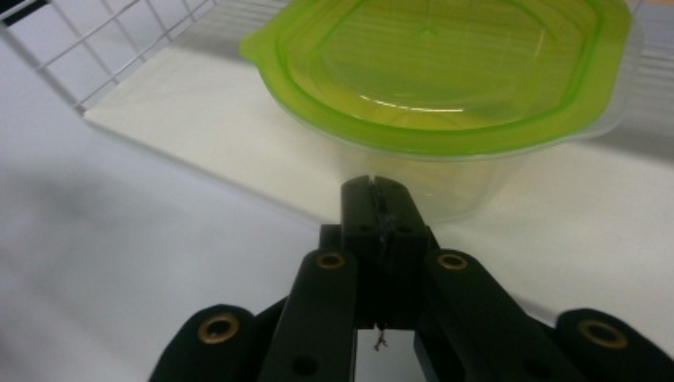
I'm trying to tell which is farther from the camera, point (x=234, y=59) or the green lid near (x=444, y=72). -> point (x=234, y=59)
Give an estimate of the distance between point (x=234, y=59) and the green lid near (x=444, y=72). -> 127 mm
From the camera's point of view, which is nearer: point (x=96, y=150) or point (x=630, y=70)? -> point (x=630, y=70)
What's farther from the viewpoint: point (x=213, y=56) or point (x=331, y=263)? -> point (x=213, y=56)
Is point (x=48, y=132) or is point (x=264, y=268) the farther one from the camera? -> point (x=48, y=132)
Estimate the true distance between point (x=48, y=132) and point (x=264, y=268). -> 185 mm
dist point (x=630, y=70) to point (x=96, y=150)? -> 291 mm
